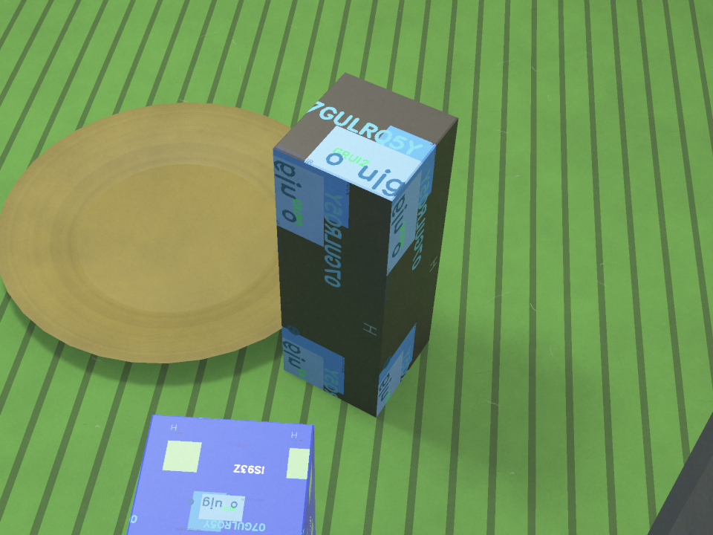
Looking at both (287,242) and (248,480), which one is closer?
(248,480)

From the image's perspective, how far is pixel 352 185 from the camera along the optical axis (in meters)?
0.514

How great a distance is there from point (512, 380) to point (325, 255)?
18.2 cm

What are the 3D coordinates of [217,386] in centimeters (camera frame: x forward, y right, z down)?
(67.1, -8.9, 7.7)

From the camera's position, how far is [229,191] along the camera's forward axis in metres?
0.778

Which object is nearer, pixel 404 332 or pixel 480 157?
pixel 404 332

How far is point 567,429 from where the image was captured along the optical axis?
2.153ft

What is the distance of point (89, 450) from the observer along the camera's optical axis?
0.638 meters

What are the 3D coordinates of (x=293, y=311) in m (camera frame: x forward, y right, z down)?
(0.624, -0.038, 0.027)

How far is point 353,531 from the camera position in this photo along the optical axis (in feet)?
1.995

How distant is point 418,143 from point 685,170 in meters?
0.358

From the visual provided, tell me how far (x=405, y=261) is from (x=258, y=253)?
0.194 metres

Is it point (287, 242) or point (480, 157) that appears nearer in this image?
point (287, 242)

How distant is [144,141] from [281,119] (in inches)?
4.39

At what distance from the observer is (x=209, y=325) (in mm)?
689

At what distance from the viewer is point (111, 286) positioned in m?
0.717

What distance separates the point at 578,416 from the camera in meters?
0.663

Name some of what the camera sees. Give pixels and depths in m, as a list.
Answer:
- box (360,237): 0.539 m
